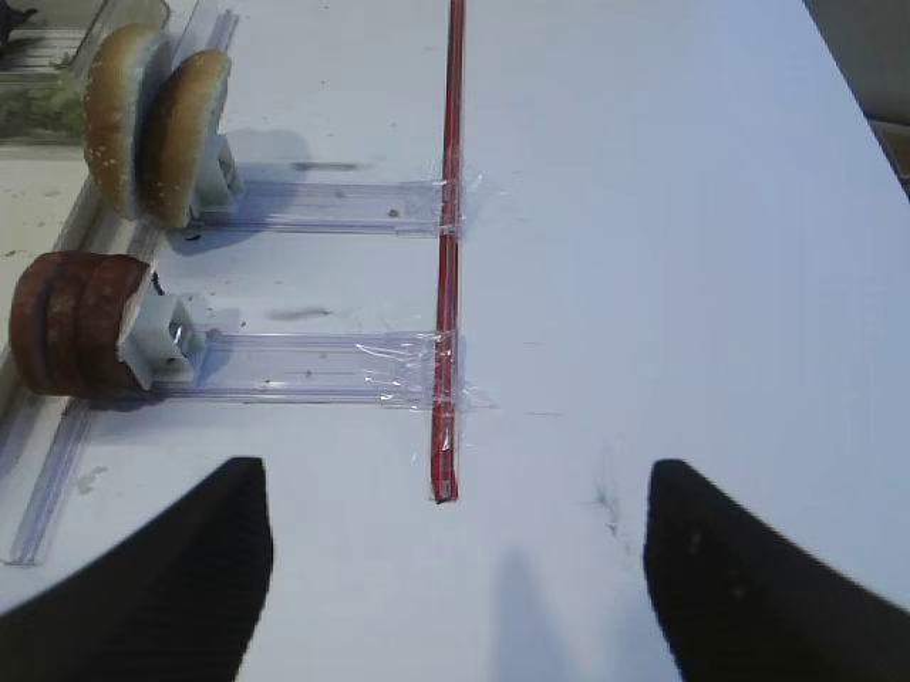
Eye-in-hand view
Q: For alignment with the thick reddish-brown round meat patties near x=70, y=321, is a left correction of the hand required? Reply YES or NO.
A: YES
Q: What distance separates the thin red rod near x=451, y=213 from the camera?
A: Roughly 15.7 inches
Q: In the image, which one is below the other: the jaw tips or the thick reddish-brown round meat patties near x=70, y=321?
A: The jaw tips
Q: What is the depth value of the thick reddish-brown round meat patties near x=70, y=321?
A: Roughly 11.1 inches
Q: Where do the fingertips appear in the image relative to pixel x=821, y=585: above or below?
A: Above
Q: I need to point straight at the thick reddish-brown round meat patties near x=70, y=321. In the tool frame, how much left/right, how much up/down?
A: Left by 6.1 inches and down by 1.2 inches
